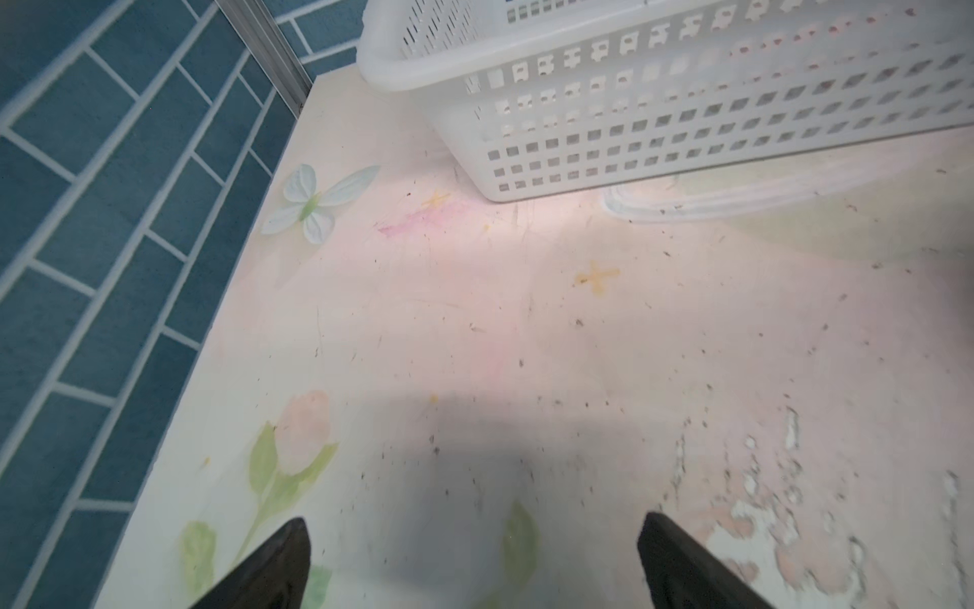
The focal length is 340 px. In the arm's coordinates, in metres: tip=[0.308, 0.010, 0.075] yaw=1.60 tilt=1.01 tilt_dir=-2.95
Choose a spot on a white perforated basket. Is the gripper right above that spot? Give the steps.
White perforated basket: pixel (685, 132)
Going straight down, the gripper lands at: (508, 535)
Offset right in the image ≈ 0.110 m
Offset up in the image ≈ 0.171 m
Image right, in the arm's axes = (cos(yaw), sin(yaw)) = (cos(1.60), sin(1.60)) = (-0.029, 1.000)
Image up, in the arm's axes = (-sin(yaw), cos(yaw)) = (-1.000, -0.029)
Move = offset right · image right + offset up · image up = 0.110 · (-0.029, 1.000) + 0.171 · (-1.000, -0.029) = (-0.174, 0.105) m
Goal = tip + move = (0.308, 0.010) + (-0.174, 0.105) = (0.134, 0.115) m
Length of the move = √((-0.174)² + 0.105²) = 0.203 m
Lined up (within 0.02 m)? 0.203 ≥ 0.02, so no
